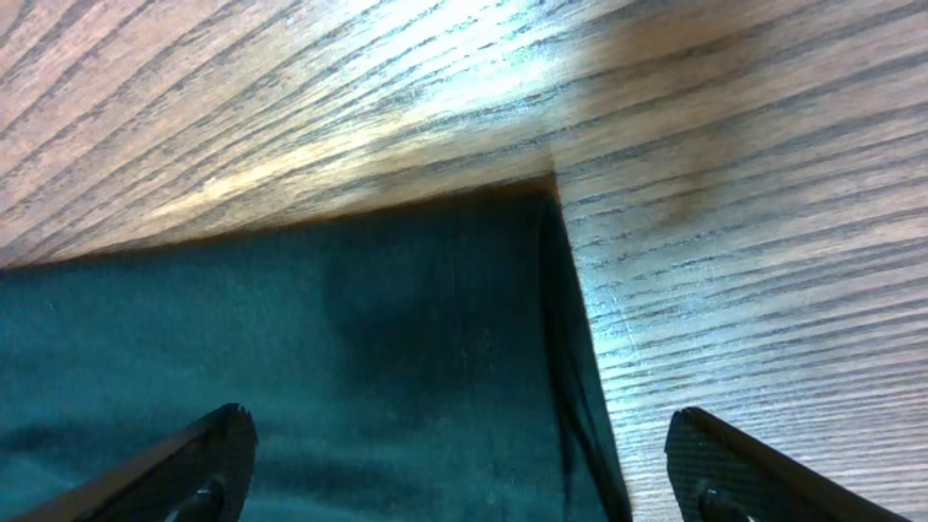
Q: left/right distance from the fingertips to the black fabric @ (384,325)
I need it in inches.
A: 0.9 inches left
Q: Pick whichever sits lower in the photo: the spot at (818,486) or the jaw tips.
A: the spot at (818,486)
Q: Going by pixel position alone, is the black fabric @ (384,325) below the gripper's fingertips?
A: no
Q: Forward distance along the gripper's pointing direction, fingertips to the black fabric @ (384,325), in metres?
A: 0.047 metres
